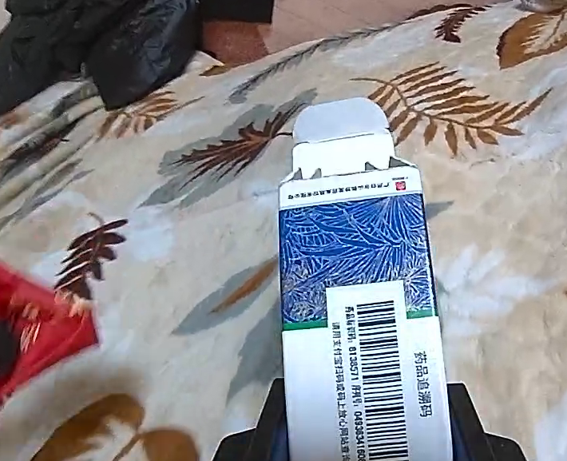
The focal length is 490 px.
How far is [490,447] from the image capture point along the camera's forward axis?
0.278ft

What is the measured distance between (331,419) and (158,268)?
0.26 metres

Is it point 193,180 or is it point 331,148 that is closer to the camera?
point 331,148

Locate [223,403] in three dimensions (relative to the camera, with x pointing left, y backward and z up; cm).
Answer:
(3.1, -23.0, -8.4)

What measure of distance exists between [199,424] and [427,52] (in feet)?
1.30

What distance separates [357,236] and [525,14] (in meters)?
0.50

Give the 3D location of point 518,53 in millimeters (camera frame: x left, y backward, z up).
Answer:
(-211, -398, 170)

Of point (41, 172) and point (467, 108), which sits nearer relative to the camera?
point (467, 108)

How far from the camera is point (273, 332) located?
25.4 cm

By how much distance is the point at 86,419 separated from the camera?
0.828 feet

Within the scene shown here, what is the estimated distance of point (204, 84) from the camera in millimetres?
582

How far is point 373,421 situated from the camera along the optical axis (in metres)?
0.09

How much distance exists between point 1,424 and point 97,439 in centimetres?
9.3

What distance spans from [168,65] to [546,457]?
1.911 ft

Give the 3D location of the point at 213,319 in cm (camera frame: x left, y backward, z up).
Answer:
(4.1, -27.8, -5.1)

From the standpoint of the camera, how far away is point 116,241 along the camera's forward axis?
1.231ft

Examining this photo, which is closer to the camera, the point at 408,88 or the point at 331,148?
the point at 331,148

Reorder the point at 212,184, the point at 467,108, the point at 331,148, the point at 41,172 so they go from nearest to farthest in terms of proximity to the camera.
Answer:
the point at 331,148 → the point at 467,108 → the point at 212,184 → the point at 41,172

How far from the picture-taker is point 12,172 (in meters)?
0.57

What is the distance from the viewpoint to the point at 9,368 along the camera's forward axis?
0.16 m

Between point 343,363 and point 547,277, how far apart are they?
165 mm

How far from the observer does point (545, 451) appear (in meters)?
0.15

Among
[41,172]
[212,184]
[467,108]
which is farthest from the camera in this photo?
[41,172]
